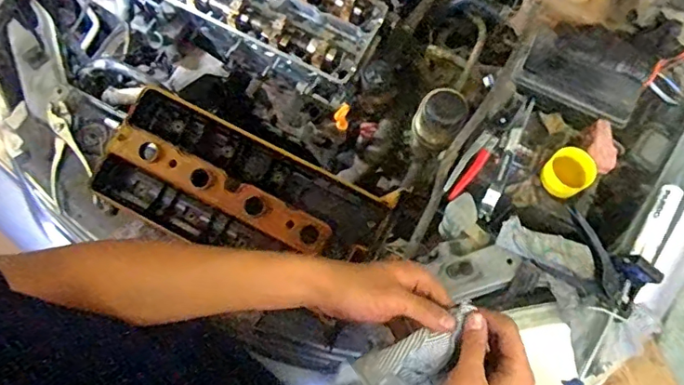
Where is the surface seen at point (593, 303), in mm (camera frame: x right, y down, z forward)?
(375, 166, 774)

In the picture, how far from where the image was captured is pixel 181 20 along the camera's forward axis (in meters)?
1.08

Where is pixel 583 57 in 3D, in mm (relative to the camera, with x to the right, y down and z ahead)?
(417, -234, 897)

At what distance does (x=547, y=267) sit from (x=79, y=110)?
81.6cm

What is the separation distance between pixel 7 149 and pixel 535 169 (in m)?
0.93

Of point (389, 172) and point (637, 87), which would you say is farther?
point (389, 172)

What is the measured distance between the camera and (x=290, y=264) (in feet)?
1.62

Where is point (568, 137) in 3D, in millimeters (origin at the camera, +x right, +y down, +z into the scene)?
(387, -95, 887)

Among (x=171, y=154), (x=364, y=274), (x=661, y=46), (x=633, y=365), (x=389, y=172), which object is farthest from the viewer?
(x=633, y=365)

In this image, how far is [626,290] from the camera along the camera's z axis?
76.4cm

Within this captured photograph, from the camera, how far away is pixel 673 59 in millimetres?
885

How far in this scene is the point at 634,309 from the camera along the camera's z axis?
0.78 meters

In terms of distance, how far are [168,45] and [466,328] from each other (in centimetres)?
93.7

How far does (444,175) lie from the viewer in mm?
859

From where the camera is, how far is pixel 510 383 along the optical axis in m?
0.47

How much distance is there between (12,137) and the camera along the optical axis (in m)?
0.92

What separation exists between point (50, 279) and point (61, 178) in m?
0.55

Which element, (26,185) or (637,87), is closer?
(637,87)

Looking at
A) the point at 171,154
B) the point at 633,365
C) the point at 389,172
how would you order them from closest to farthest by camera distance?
the point at 171,154 → the point at 389,172 → the point at 633,365

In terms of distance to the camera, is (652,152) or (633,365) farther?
(633,365)

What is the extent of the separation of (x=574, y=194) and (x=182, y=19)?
2.732 feet

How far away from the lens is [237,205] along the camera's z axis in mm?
775

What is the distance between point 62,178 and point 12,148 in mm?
119
